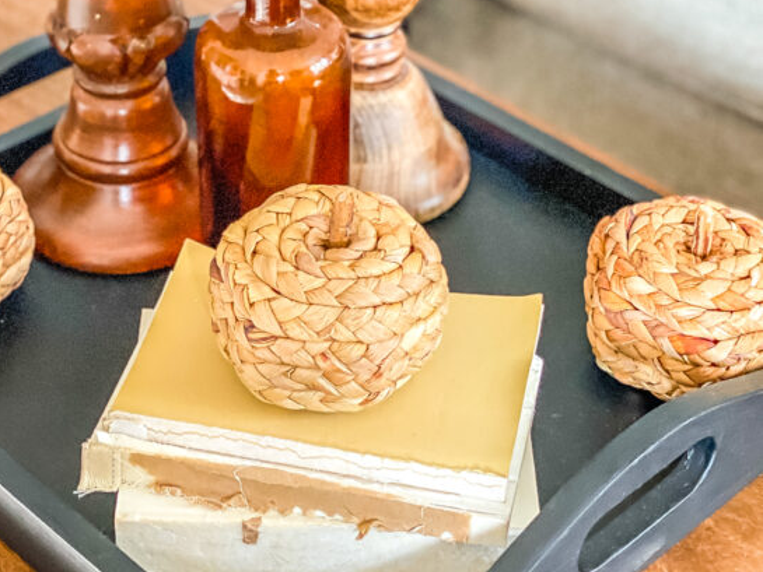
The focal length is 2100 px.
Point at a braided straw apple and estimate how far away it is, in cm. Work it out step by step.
Location: (326, 297)
Opposite edges: (212, 305), (447, 291)
Size in the image = √((447 - 212)² + (305 - 291)²) = 235 px
True size ≈ 10.3 cm
Depth = focal length × true size / size in the image = 2100 × 10.3 / 235 = 92.0 cm
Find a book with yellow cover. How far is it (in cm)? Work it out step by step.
Location: (326, 451)
Opposite edges: (100, 421), (528, 425)
Size in the image = √((528 - 100)² + (425 - 421)²) = 428 px
True size ≈ 18.9 cm
Depth = focal length × true size / size in the image = 2100 × 18.9 / 428 = 92.7 cm
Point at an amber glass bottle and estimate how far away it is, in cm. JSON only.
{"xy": [270, 90], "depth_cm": 99.3}
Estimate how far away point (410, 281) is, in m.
0.918
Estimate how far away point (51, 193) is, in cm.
109.9
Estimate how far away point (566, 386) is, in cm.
102.4
